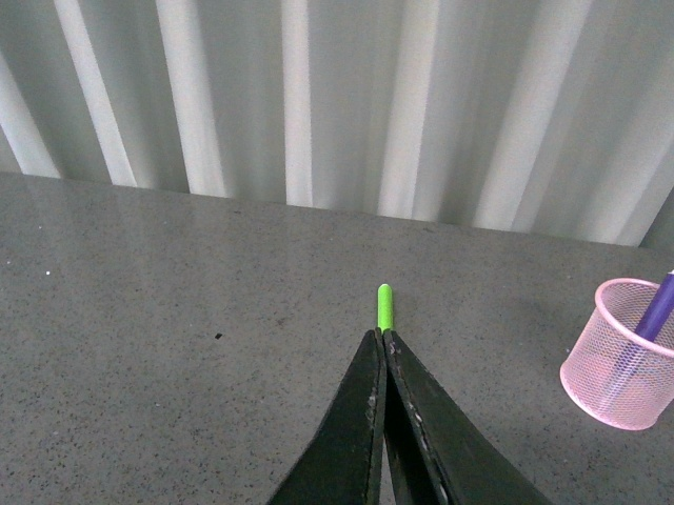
Query: What's the camera depth reading for point (84, 406) in cm?
Result: 34.5 centimeters.
Query: camera to point (33, 104) distance pls
Use cm.
Result: 62.2 centimeters.
Query: closest to cam between point (171, 416) and point (452, 301)?
Result: Point (171, 416).
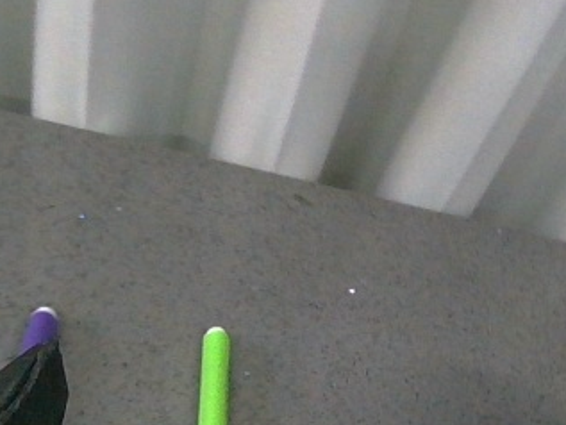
Query: What's the camera depth reading for point (290, 124) in cm?
Result: 53.9 centimeters.
Query: camera to point (52, 204) distance pls
Use cm.
Result: 48.2 centimeters.
Query: closest to cam between point (195, 56) and point (108, 291)?
Result: Point (108, 291).
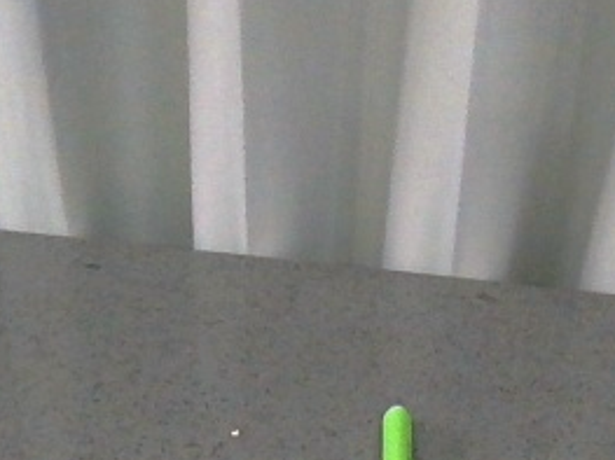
Query: What's the camera depth reading for point (489, 237) in cm?
Result: 67.1 centimeters.
Query: camera to point (328, 405) distance pls
Use cm.
Result: 53.3 centimeters.
Query: closest to cam between point (80, 68) and point (195, 421)?
Result: Point (195, 421).
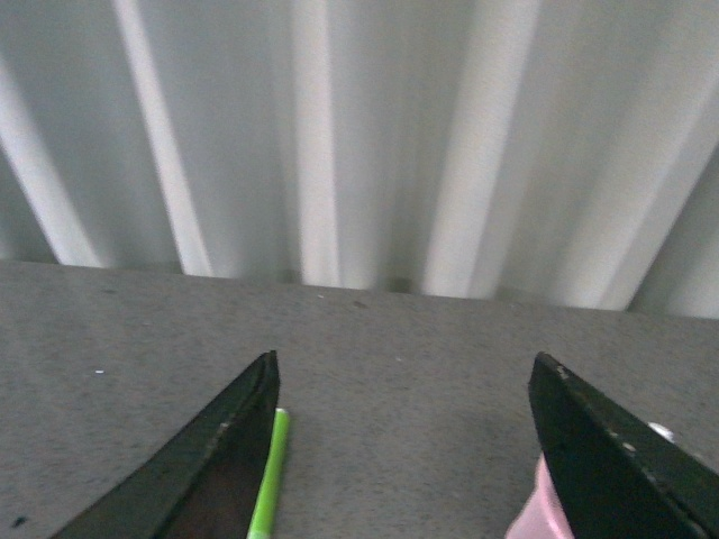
Query: What's the camera depth reading for point (207, 292) in cm?
Result: 51.2 centimeters.
Query: camera to point (363, 207) distance pls
Use cm.
Result: 46.5 centimeters.
Query: closest to cam between point (151, 440) and point (644, 384)?
Result: Point (151, 440).
